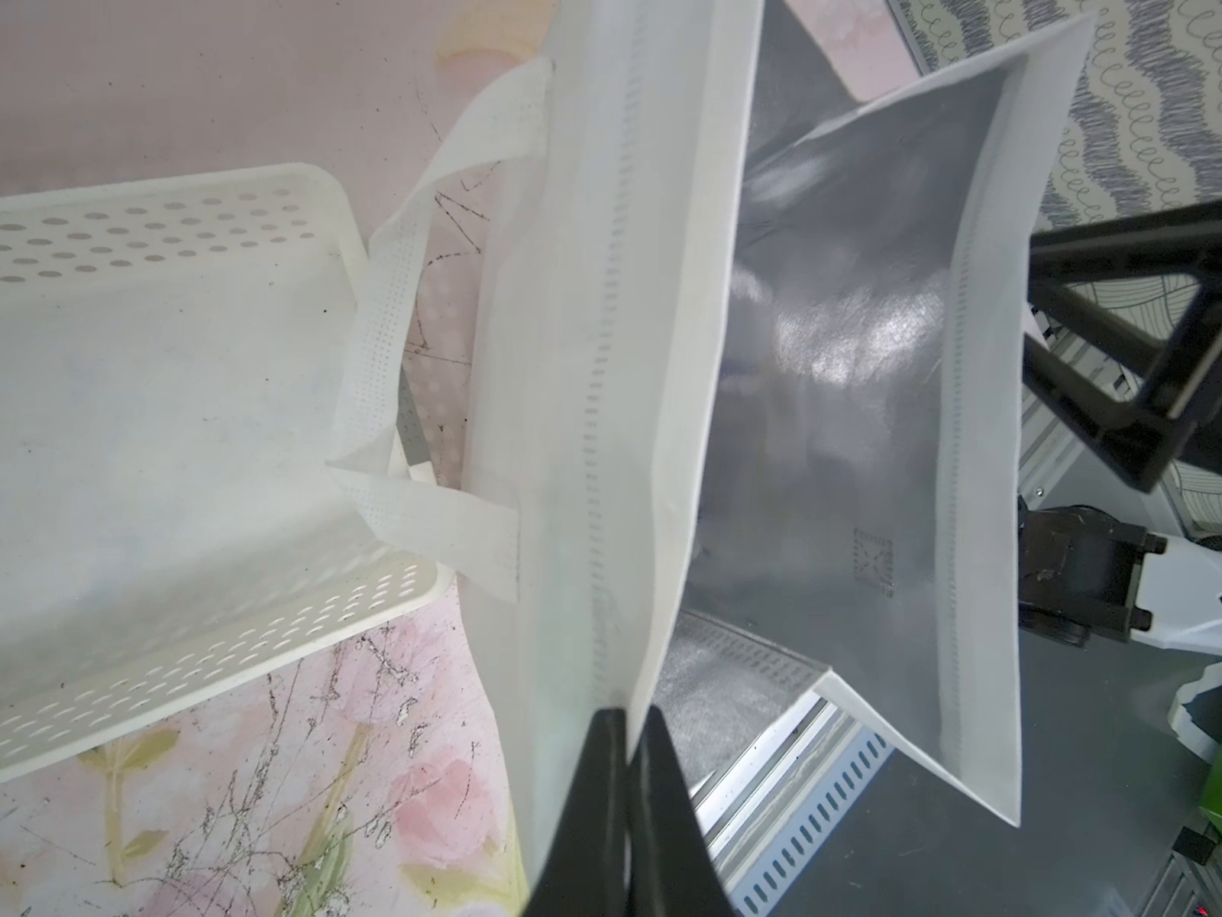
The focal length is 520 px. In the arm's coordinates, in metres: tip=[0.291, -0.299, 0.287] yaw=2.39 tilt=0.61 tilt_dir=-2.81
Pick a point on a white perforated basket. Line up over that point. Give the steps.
White perforated basket: pixel (99, 231)
Going straight down, the gripper lands at: (502, 551)
Gap right in the picture ≈ -0.194 m
Gap up in the picture ≈ 0.157 m
Picture right, in the arm's axes = (cos(yaw), sin(yaw)) = (cos(2.39), sin(2.39)) = (-0.731, 0.683)
Picture up, in the arm's axes = (-sin(yaw), cos(yaw)) = (-0.683, -0.731)
Move = gap right · picture right + gap up · picture up = -0.194 · (-0.731, 0.683) + 0.157 · (-0.683, -0.731) = (0.035, -0.247) m
New position = tip + move = (0.291, -0.299) + (0.035, -0.247) = (0.326, -0.546) m
Length of the move = √(0.035² + (-0.247)²) = 0.249 m
Already lined up (within 0.02 m)? 0.249 ≥ 0.02, so no
